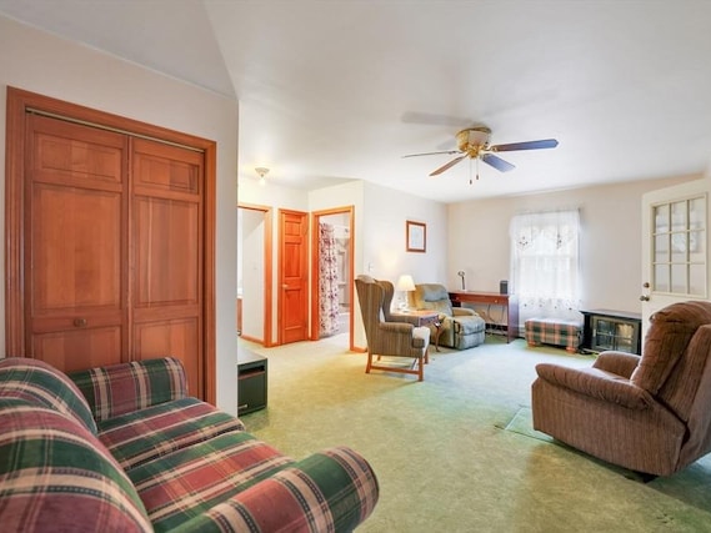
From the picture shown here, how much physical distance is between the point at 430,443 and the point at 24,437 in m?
2.26

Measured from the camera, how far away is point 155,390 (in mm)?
1922

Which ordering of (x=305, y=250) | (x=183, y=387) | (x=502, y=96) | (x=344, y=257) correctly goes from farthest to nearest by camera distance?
(x=344, y=257) → (x=305, y=250) → (x=502, y=96) → (x=183, y=387)

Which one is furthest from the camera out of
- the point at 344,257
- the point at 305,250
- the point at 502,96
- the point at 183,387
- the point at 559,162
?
the point at 344,257

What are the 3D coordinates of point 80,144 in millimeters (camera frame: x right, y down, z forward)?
(-1528, -680, 1900)

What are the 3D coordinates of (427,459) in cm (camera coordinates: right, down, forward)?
(45, 122, 222)

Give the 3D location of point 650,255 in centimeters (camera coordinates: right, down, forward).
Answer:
(302, -12, 371)

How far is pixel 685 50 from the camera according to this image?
79.1 inches

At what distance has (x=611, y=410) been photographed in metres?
2.07

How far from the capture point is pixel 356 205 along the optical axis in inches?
191

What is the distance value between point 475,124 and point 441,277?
3.92 metres

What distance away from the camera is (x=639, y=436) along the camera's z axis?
6.49 feet

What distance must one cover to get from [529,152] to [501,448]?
2878 mm

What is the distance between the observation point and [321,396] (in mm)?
3226

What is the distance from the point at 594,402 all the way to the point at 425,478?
1.10 meters

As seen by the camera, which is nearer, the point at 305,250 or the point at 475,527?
the point at 475,527

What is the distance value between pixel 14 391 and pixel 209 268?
4.54ft

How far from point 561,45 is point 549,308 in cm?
459

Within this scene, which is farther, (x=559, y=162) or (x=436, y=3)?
(x=559, y=162)

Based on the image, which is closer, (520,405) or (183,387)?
(183,387)

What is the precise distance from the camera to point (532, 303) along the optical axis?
579cm

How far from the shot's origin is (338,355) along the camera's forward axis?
15.5 feet

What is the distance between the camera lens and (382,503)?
71.6 inches
